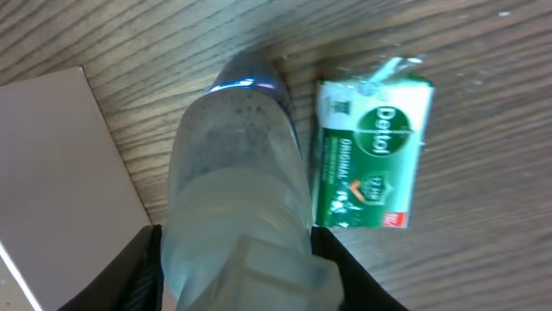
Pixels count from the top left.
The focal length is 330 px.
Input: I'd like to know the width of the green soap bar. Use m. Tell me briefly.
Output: About 0.052 m across.
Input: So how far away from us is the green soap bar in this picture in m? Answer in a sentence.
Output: That's 0.172 m.
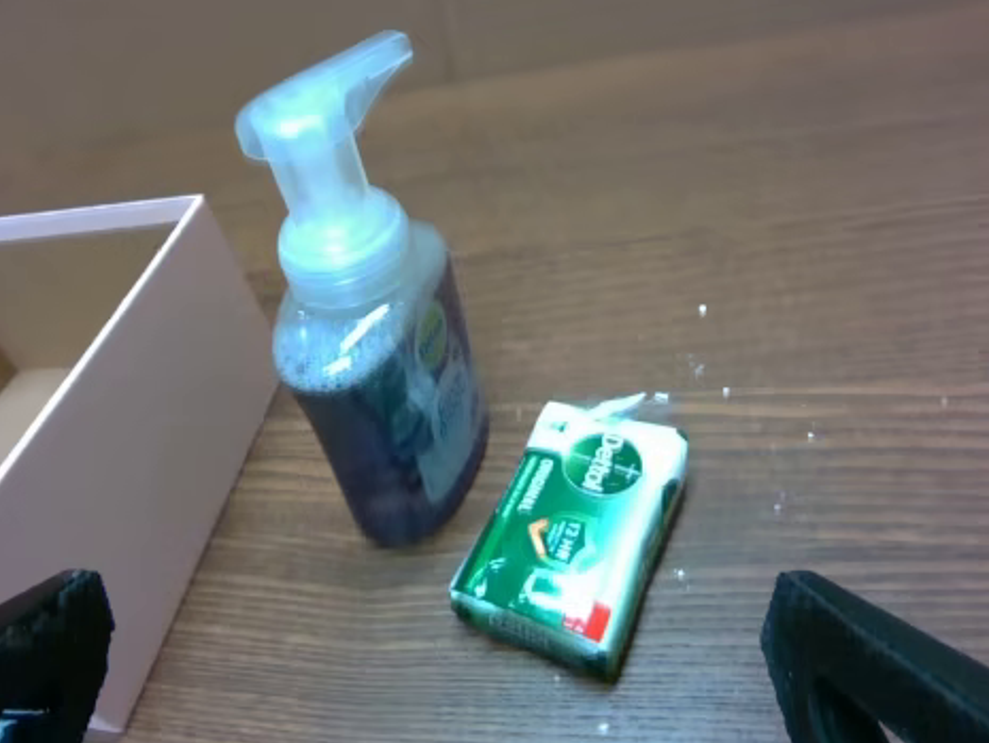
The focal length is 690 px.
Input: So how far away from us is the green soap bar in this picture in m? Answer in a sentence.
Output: That's 0.219 m.
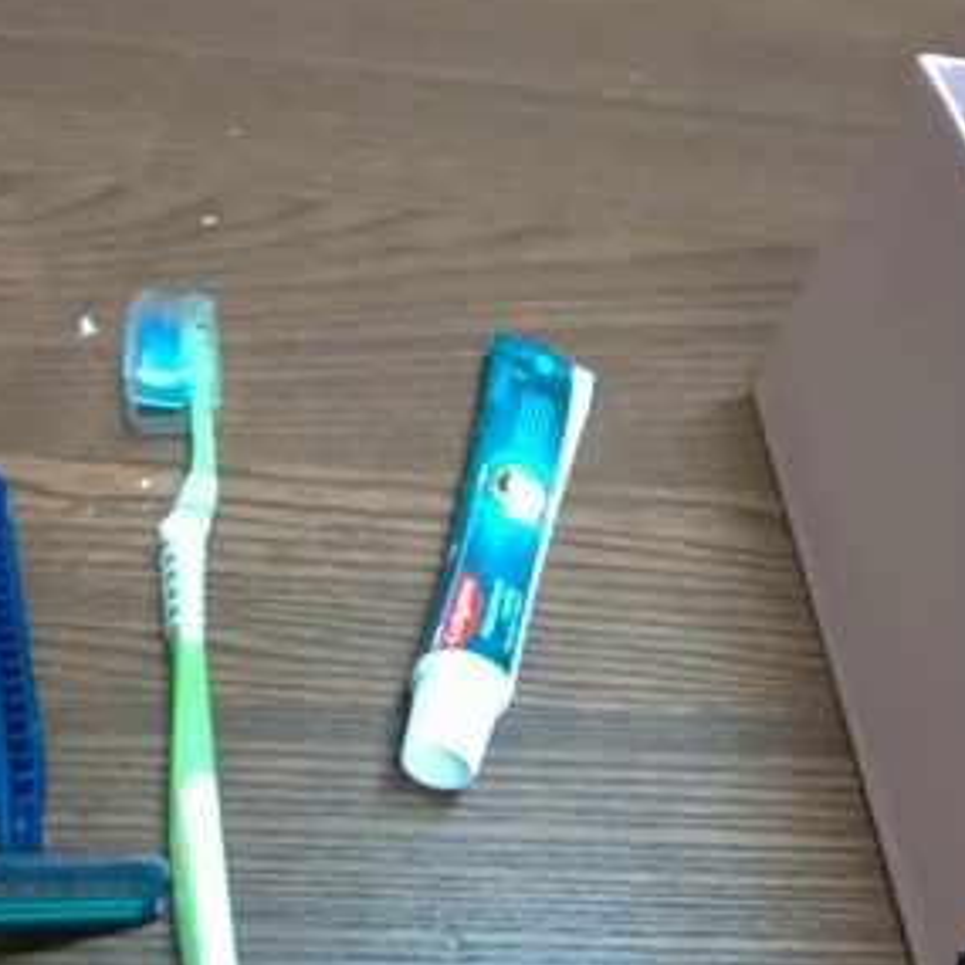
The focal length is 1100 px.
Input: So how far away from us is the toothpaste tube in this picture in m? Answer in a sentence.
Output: That's 0.293 m.
